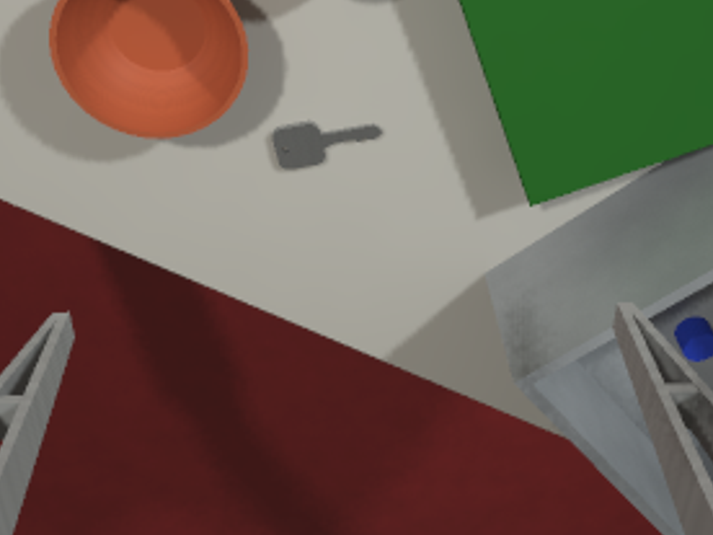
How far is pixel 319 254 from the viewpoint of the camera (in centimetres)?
52.2

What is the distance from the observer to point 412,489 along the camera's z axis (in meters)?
1.756

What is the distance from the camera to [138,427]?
162.4 centimetres

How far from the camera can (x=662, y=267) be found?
45.0 centimetres

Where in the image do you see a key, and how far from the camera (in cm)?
(313,143), 47.5 cm

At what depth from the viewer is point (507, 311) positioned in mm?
502

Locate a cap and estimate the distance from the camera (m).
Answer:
[696,339], 0.548 m

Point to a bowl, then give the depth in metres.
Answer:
[148, 47], 0.439 metres

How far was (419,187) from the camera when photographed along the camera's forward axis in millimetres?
498
